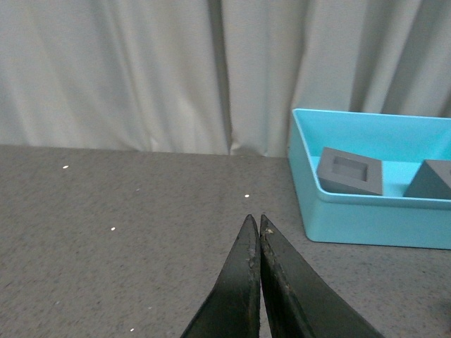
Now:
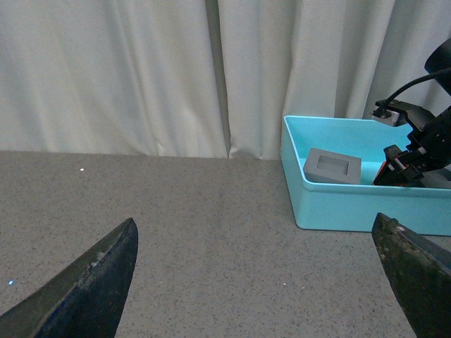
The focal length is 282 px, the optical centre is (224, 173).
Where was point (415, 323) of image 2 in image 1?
on the gripper
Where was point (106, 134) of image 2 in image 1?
[92, 127]
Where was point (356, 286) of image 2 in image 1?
[377, 314]
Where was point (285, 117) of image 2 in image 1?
[294, 110]
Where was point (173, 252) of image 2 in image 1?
[165, 269]
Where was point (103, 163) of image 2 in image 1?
[90, 160]
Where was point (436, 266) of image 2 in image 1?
on the gripper
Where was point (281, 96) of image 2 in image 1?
[290, 86]
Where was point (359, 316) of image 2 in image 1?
out of view
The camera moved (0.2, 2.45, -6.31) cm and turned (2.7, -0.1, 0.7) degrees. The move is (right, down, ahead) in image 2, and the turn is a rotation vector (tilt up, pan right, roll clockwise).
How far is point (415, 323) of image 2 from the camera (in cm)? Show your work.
In image 1: it moves with the camera, so can't triangulate
Estimated depth: about 8.2 cm
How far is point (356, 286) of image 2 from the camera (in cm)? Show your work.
In image 1: (377, 314)
Lens distortion: small
Corrected for the turn = (377, 314) rotated by (-2.7, 0.1, -0.7) degrees = (383, 329)
Parallax in y = 329 - 286 = 43 px
Pixels from centre = 329 - 173 = 156 px
Depth = (focal length * move down - pixels from centre * move ahead) / parallax = (282 * 2.45 - 156 * (-6.31)) / 43 = (690.9 - (-984.36)) / 43 = 1675.26 / 43 = 39.0 cm
